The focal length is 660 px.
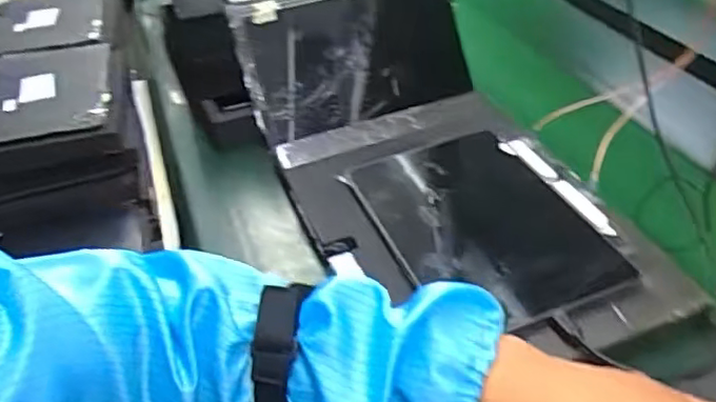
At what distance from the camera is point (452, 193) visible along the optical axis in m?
0.625

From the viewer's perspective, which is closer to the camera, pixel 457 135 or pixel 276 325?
pixel 276 325

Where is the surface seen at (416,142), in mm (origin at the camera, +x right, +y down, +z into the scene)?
(63, -62, 702)

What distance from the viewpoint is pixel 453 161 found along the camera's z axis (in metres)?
0.662

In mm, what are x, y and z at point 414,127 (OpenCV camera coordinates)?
(63, -81, 728)

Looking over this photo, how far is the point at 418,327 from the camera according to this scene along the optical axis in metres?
0.354

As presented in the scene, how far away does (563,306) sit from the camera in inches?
19.31

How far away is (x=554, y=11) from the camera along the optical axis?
3.527 ft

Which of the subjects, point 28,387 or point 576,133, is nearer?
point 28,387

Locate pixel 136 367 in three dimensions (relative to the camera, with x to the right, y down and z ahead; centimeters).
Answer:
(-12.5, 9.4, 37.4)

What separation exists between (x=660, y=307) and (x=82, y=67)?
2.390ft

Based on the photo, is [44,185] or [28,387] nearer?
[28,387]

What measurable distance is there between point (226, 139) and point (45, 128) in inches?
7.41

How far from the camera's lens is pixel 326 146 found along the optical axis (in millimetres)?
715

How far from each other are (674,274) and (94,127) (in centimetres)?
58.9

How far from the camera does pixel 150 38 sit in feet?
3.611

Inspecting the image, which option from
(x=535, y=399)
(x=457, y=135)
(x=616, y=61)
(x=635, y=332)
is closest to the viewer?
(x=535, y=399)

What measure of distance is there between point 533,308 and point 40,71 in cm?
68.7

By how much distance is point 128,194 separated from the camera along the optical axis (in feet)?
2.565

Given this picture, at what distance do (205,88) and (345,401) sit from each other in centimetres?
54.9

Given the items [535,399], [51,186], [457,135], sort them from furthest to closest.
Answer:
[51,186]
[457,135]
[535,399]

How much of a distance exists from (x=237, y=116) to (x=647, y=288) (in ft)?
1.532

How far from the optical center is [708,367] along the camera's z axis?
455 mm
